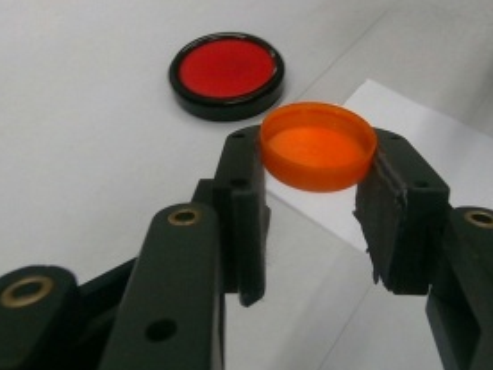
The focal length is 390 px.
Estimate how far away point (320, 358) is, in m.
0.150
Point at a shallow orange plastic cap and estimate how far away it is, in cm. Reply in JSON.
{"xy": [318, 142], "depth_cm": 8.7}
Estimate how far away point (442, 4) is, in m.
0.293
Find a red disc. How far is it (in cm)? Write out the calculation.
Position in the image: (225, 70)
Endpoints: (179, 68), (274, 68)
Span in pixels = 274 − 179 = 95 px
True span ≈ 5.6 cm
Depth = focal length × true span / span in pixels = 390 × 5.6 / 95 = 23.0 cm
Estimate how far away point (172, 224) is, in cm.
7.1
